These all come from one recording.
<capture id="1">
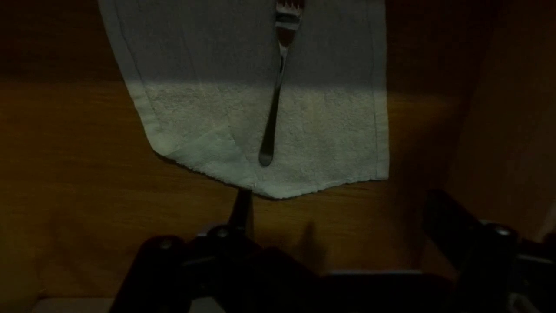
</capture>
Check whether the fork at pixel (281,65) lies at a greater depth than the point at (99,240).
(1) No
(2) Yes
(1)
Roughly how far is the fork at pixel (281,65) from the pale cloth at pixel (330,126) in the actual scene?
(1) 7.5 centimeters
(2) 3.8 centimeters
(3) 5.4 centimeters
(1)
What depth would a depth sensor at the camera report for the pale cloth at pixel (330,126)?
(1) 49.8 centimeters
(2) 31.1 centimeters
(2)
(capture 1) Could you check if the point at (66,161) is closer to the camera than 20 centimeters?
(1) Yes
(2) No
(2)
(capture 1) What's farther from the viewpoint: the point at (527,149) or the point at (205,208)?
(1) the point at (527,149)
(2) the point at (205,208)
(2)
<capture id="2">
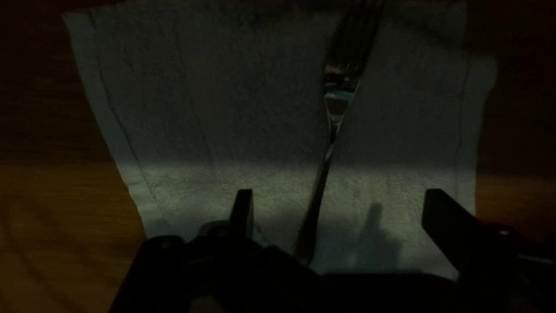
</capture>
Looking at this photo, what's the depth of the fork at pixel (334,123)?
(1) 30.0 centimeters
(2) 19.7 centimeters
(2)
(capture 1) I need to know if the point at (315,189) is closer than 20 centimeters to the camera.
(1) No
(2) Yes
(1)
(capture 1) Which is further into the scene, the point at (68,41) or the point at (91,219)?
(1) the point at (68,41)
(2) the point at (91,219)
(2)
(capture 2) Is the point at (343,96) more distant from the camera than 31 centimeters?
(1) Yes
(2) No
(2)
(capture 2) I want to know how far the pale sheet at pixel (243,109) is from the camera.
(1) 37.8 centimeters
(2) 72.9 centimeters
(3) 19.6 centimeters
(3)
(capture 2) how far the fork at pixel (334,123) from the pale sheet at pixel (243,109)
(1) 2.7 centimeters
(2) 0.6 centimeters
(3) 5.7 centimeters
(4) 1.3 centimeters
(3)
